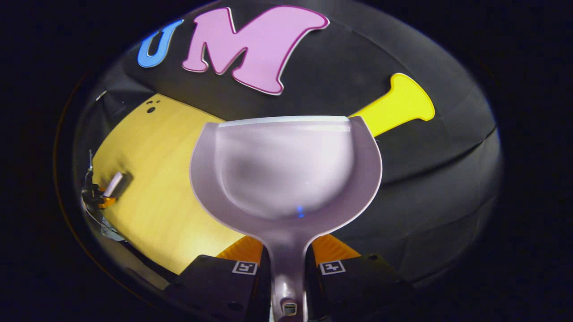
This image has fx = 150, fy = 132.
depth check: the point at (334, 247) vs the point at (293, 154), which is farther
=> point at (293, 154)
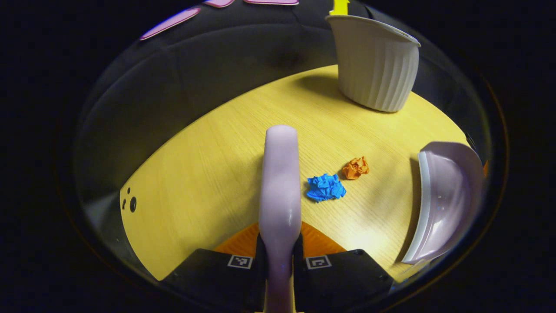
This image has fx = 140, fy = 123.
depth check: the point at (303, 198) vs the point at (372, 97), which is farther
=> point at (372, 97)
